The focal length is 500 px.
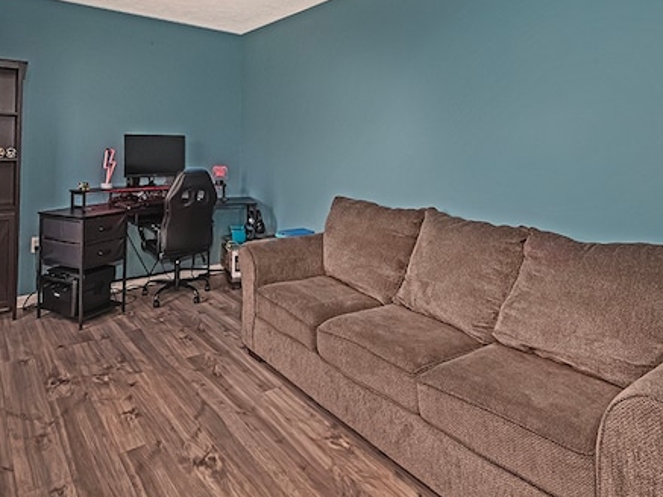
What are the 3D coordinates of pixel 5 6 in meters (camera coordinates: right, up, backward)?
(-2.48, 1.84, -3.57)

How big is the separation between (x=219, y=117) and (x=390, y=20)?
7.48 ft

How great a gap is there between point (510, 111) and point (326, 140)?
166 cm

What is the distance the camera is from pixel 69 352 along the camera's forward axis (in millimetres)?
3148

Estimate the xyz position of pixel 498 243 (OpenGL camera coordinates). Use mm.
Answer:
(782, 32, -2392)

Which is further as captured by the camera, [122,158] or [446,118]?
[122,158]

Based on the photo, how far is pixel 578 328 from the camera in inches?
76.1

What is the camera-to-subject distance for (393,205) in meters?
3.37

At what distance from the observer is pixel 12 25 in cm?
362

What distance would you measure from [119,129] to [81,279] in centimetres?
146

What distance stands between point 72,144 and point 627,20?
3943 mm

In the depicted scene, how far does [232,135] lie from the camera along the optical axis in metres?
5.05

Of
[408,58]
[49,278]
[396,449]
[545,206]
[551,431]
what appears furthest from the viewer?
[49,278]

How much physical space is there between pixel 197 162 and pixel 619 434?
14.0 ft

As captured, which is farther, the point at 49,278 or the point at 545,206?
the point at 49,278

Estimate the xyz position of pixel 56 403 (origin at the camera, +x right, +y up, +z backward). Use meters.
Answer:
(-1.38, -0.77, -2.55)

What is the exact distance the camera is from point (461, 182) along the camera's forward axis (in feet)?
9.54

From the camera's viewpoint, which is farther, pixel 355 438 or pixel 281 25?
pixel 281 25

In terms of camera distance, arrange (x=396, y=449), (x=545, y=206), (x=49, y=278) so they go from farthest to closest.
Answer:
(x=49, y=278)
(x=545, y=206)
(x=396, y=449)

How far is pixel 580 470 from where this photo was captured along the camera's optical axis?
151cm

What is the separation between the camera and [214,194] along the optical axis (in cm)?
418

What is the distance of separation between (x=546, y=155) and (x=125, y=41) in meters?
3.61

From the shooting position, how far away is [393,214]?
301 cm
